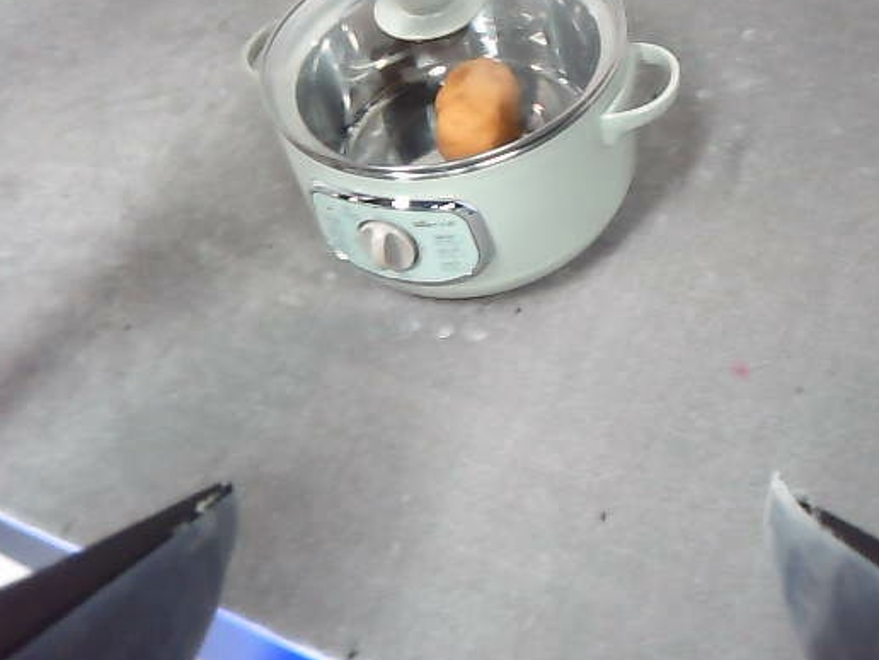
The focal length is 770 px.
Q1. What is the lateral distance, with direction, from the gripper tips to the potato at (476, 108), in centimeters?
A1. The lateral move that lines the hand up with the potato at (476, 108) is 2.7 cm to the left.

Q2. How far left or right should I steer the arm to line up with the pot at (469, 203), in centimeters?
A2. Measured sideways from the fingers, the position of the pot at (469, 203) is 2.8 cm to the left.

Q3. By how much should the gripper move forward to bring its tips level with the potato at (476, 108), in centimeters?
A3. Moving straight along its axis, the tool tip reaches the level of the potato at (476, 108) after 42.9 cm.

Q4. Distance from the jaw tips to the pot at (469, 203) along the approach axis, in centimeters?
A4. Only counting the approach direction, the pot at (469, 203) is forward of the fingertip plane by 34.6 cm.

